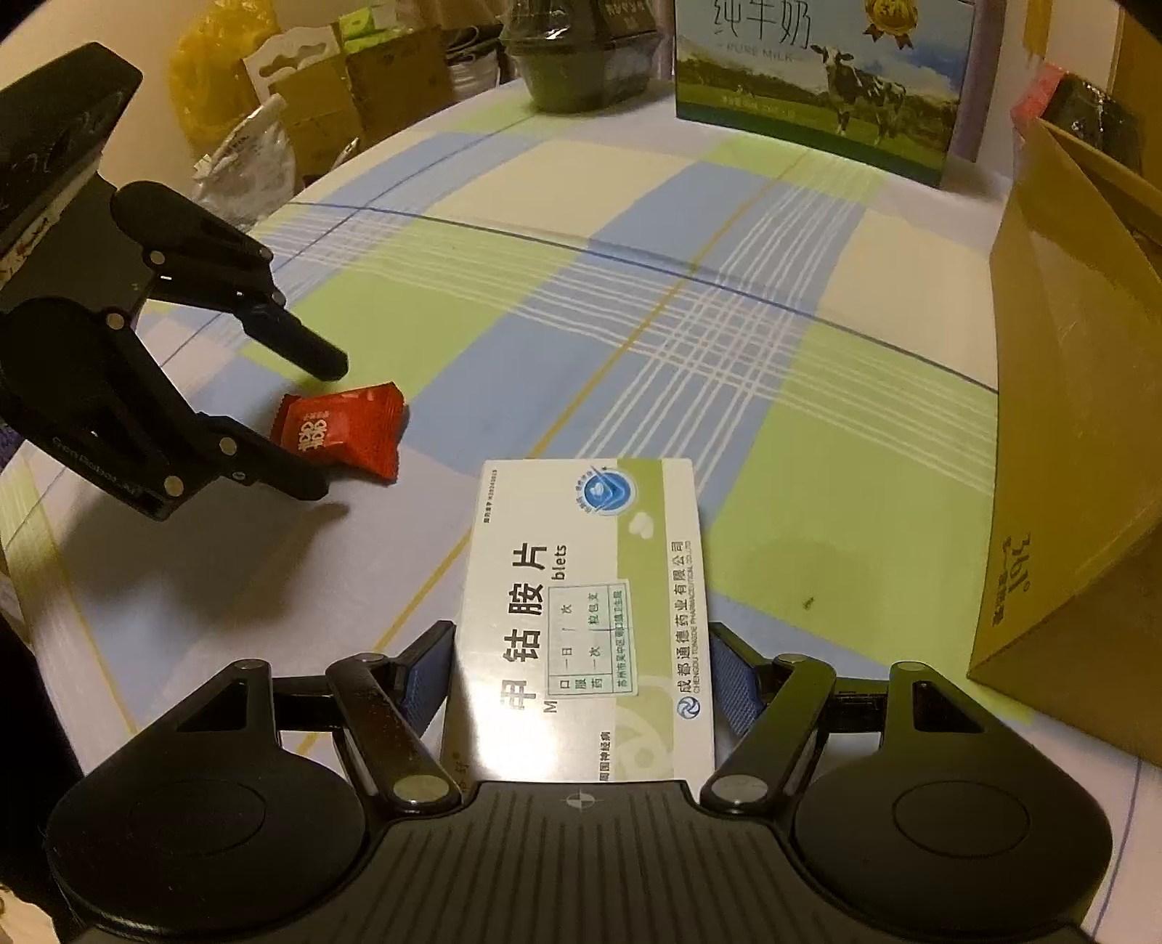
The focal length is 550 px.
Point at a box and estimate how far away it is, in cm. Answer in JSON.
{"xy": [582, 643], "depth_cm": 11.8}
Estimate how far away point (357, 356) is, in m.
0.25
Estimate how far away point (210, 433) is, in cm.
14.4
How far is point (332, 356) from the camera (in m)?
0.22
